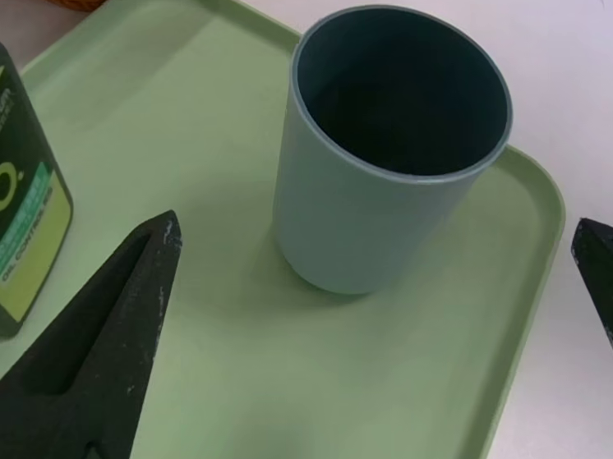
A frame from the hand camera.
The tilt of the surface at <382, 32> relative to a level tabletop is 82 degrees.
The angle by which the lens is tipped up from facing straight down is 30 degrees.
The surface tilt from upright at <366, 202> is 5 degrees.
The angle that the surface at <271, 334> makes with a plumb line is 89 degrees.
